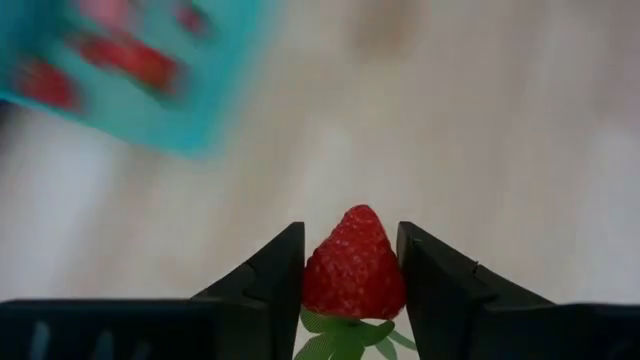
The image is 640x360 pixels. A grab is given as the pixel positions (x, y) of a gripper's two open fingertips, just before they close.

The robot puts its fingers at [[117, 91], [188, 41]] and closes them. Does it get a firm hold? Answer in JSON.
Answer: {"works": true}

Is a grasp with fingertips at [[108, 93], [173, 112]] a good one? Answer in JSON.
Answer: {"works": false, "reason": "slips"}

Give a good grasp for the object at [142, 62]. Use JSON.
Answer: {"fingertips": [[116, 91], [196, 52]]}

